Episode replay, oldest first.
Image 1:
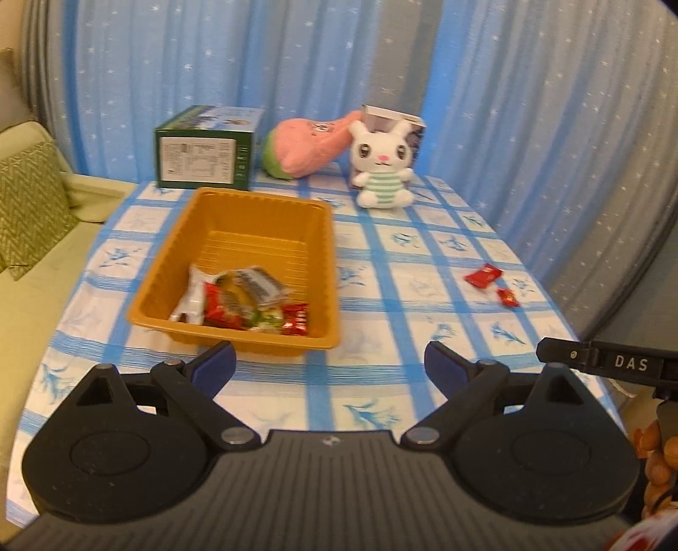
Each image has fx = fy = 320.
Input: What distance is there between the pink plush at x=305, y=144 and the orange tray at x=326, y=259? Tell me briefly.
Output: Straight line: 35 cm.
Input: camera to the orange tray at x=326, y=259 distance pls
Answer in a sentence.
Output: Its depth is about 39 cm.
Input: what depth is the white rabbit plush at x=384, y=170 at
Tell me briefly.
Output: Around 60 cm.
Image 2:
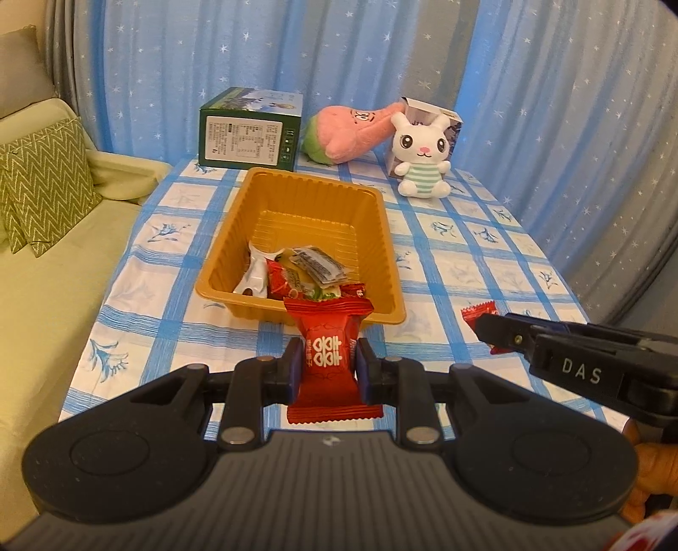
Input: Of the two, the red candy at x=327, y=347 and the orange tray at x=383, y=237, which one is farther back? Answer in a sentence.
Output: I'd go with the orange tray.
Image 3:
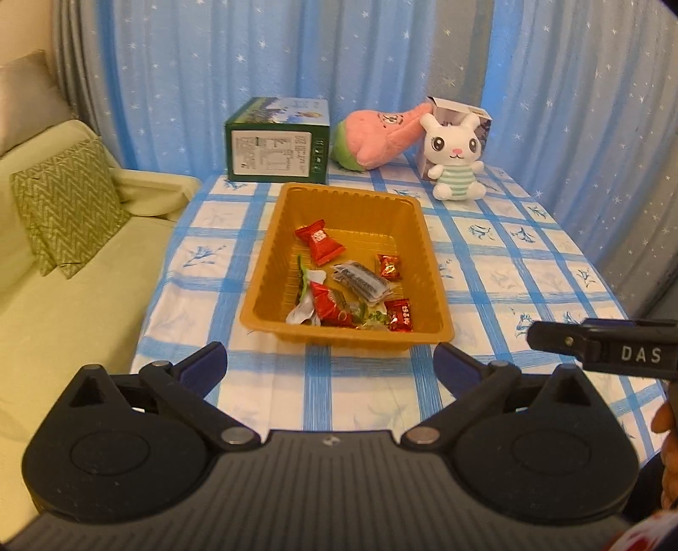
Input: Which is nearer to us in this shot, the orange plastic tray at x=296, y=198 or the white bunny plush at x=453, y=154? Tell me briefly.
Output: Looks like the orange plastic tray.
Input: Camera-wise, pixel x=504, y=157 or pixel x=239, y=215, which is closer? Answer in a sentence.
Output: Pixel x=239, y=215 sits closer.
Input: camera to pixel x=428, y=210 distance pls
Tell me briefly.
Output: 59 cm, roughly.
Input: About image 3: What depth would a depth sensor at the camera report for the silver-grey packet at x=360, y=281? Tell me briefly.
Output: Estimated at 39 cm.
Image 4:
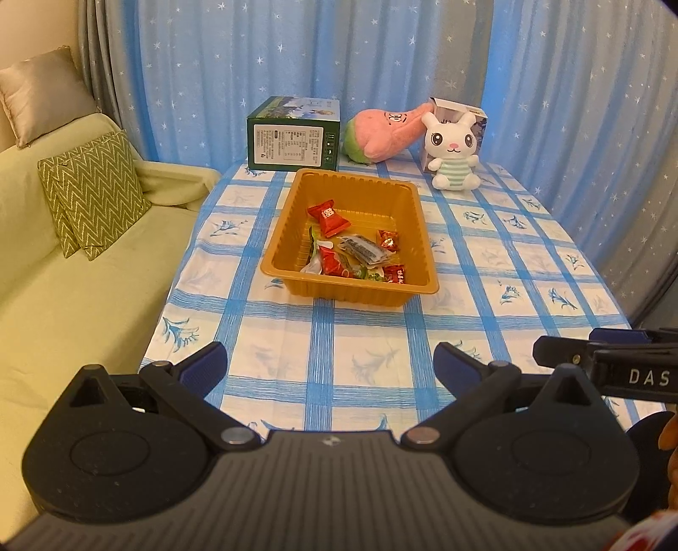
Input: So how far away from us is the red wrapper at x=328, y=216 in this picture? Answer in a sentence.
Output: It's roughly 52 cm from the lens.
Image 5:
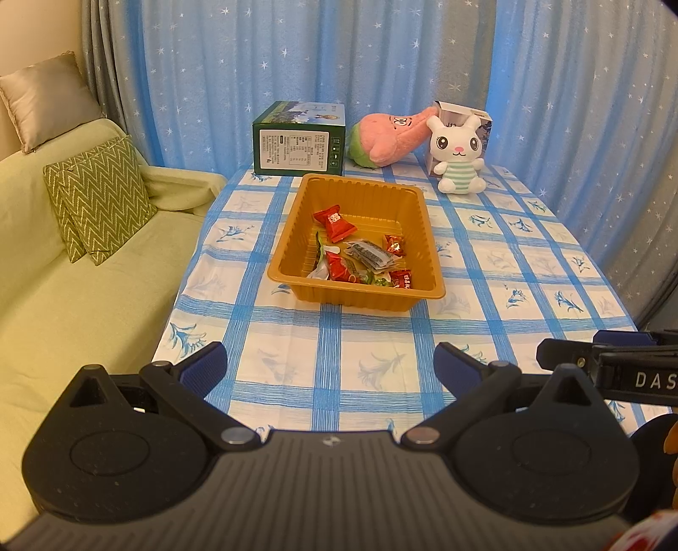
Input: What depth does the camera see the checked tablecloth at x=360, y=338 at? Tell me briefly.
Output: Around 38 cm.
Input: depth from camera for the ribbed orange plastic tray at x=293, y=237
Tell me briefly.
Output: Depth: 44 cm.
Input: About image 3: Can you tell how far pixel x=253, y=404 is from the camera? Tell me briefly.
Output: 29 cm, roughly.
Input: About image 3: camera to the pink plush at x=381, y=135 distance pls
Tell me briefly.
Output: Approximately 63 cm.
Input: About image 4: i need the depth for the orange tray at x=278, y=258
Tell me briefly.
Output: Roughly 40 cm.
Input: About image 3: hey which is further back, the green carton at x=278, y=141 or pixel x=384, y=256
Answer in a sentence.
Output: The green carton at x=278, y=141 is the farther one.
